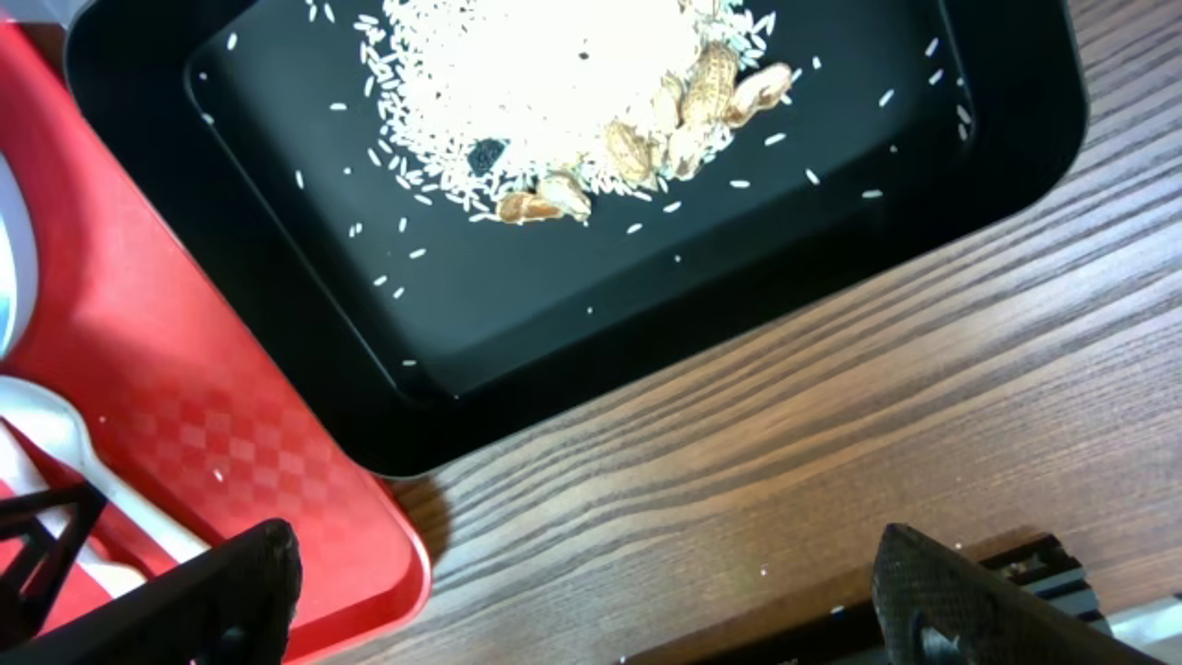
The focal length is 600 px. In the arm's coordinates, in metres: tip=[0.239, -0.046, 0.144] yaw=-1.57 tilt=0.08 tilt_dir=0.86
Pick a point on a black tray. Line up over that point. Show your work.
Black tray: at (551, 307)
Going straight down, the gripper lands at: (611, 278)
Offset right in the image ≈ -0.025 m
Offset up in the image ≈ -0.013 m
Image right, in the arm's axes = (cos(yaw), sin(yaw)) = (cos(-1.57), sin(-1.57)) = (0.001, -1.000)
Image up, in the arm's axes = (-sin(yaw), cos(yaw)) = (1.000, 0.001)
Move = offset right · image right + offset up · image up = -0.025 · (0.001, -1.000) + (-0.013) · (1.000, 0.001) = (-0.013, 0.025) m
Target = tip + move = (0.239, -0.046) + (-0.013, 0.025) = (0.226, -0.021) m
Distance to move = √((-0.013)² + 0.025²) = 0.028 m
Lined up to begin with (within 0.02 m)? 0.028 ≥ 0.02, so no
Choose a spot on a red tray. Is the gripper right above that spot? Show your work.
Red tray: at (137, 344)
Going straight down, the gripper lands at: (611, 278)
Offset right in the image ≈ -0.214 m
Offset up in the image ≈ -0.037 m
Image right, in the arm's axes = (cos(yaw), sin(yaw)) = (cos(-1.57), sin(-1.57)) = (0.001, -1.000)
Image up, in the arm's axes = (-sin(yaw), cos(yaw)) = (1.000, 0.001)
Move = offset right · image right + offset up · image up = -0.214 · (0.001, -1.000) + (-0.037) · (1.000, 0.001) = (-0.037, 0.214) m
Target = tip + move = (0.239, -0.046) + (-0.037, 0.214) = (0.202, 0.168) m
Distance to move = √((-0.037)² + 0.214²) = 0.217 m
Lined up (within 0.02 m)? 0.217 ≥ 0.02, so no
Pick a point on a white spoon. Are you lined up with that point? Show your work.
White spoon: at (43, 416)
Going straight down, the gripper lands at: (611, 278)
Offset right in the image ≈ -0.264 m
Offset up in the image ≈ -0.072 m
Image right, in the arm's axes = (cos(yaw), sin(yaw)) = (cos(-1.57), sin(-1.57)) = (0.001, -1.000)
Image up, in the arm's axes = (-sin(yaw), cos(yaw)) = (1.000, 0.001)
Move = offset right · image right + offset up · image up = -0.264 · (0.001, -1.000) + (-0.072) · (1.000, 0.001) = (-0.072, 0.264) m
Target = tip + move = (0.239, -0.046) + (-0.072, 0.264) = (0.167, 0.218) m
Distance to move = √((-0.072)² + 0.264²) = 0.274 m
Lined up (within 0.02 m)? 0.274 ≥ 0.02, so no
